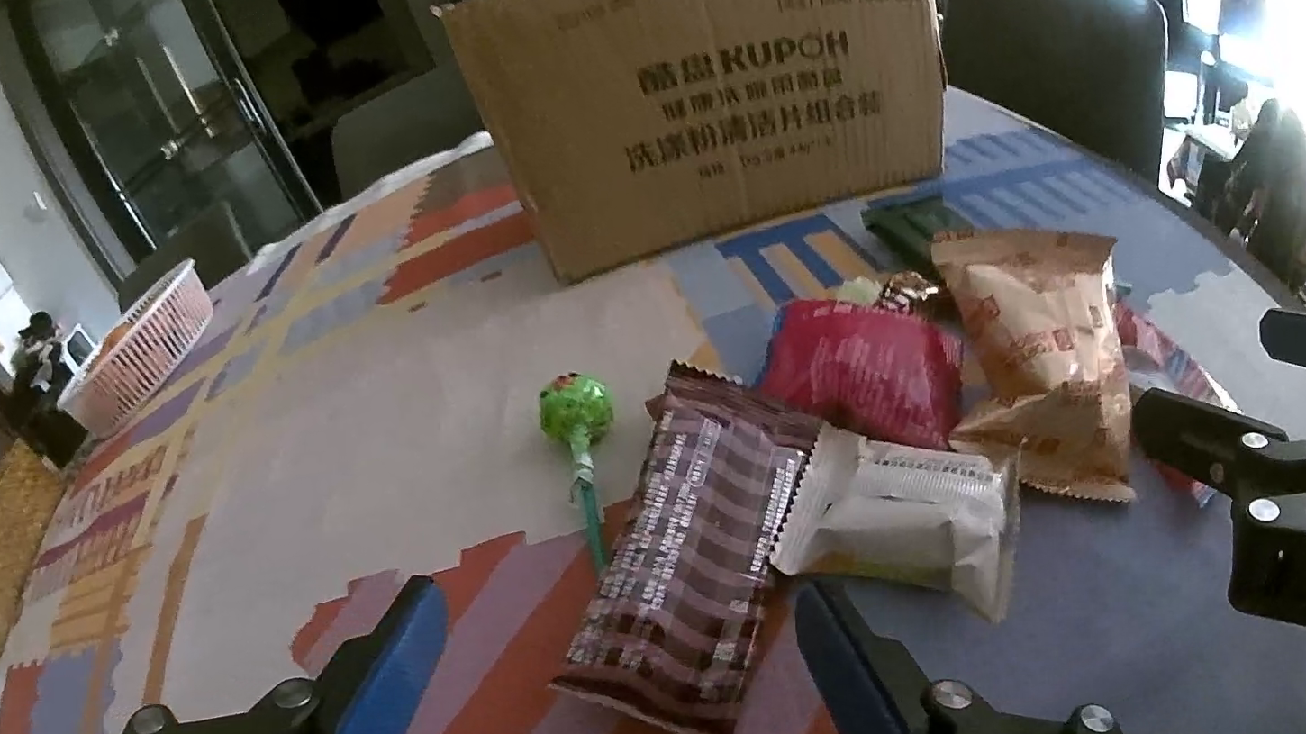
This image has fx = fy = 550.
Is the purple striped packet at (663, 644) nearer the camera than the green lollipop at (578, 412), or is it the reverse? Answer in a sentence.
In the comparison between the purple striped packet at (663, 644) and the green lollipop at (578, 412), the closer to the camera is the purple striped packet.
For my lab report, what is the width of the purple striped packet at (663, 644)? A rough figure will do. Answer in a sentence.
The span of the purple striped packet at (663, 644) from edge to edge is 4cm.
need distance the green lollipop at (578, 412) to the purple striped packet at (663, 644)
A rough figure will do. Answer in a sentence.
Between the green lollipop at (578, 412) and the purple striped packet at (663, 644), the distance is 8cm.
